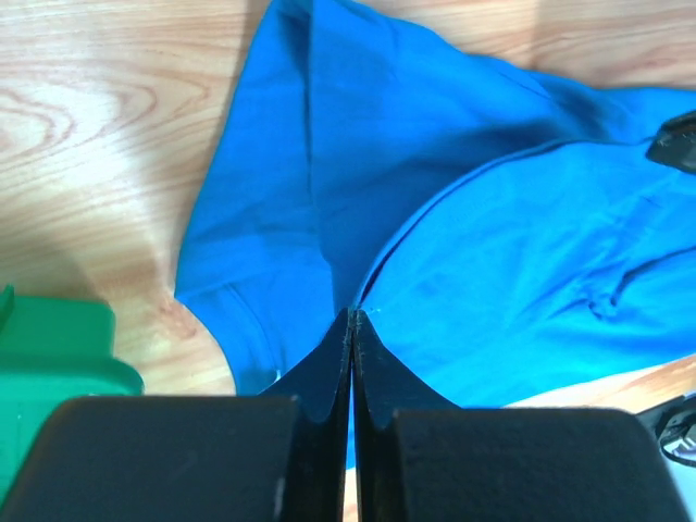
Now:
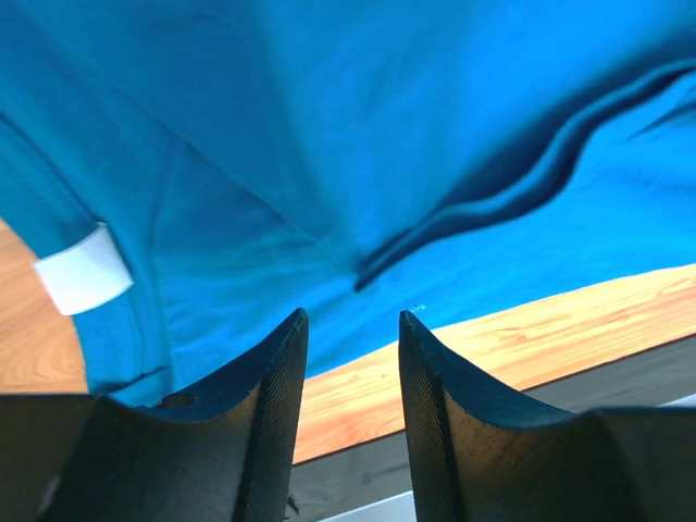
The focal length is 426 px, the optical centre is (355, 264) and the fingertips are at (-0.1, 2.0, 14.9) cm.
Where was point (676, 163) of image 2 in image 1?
[582, 331]
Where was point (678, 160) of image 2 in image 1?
[582, 330]
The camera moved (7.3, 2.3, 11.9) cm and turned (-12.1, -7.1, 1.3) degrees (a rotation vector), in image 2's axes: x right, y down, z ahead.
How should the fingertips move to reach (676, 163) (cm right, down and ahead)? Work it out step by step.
Match in image 1: (582, 331)
Lens distortion: small
Corrected for the turn = (582, 331) rotated by (12.1, 7.1, -1.3) degrees = (653, 236)
Shift in y = 236 − 163 = 73 px
Pixels from centre = 236 − 264 = -28 px
Depth = (focal length × move down − pixels from centre × move ahead) ÷ shift = (426 × 2.3 − (-28) × 11.9) ÷ 73 = (979.8 − (-333.2)) ÷ 73 = 1313 ÷ 73 = 18.0 cm
Right of the camera ≈ 13.8 cm
Down from the camera ≈ -4.3 cm
Offset = (right, down, depth) − fingertips = (13.8, -4.3, 18.0) − (-0.1, 2.0, 14.9) = (13.9, -6.3, 3.1) cm
Would the fingertips close on that exact spot? no
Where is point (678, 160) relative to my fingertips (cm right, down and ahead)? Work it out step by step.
Match in image 1: (582, 330)
Lens distortion: small
Corrected for the turn = (582, 330) rotated by (12.1, 7.1, -1.3) degrees = (653, 235)
Shift in y = 235 − 160 = 75 px
Pixels from centre = 235 − 264 = -29 px
Depth = (focal length × move down − pixels from centre × move ahead) ÷ shift = (426 × 2.3 − (-29) × 11.9) ÷ 75 = (979.8 − (-345.1)) ÷ 75 = 1324.9 ÷ 75 = 17.7 cm
Right of the camera ≈ 13.7 cm
Down from the camera ≈ -4.4 cm
Offset = (right, down, depth) − fingertips = (13.7, -4.4, 17.7) − (-0.1, 2.0, 14.9) = (13.8, -6.4, 2.8) cm
Would the fingertips close on that exact spot? no
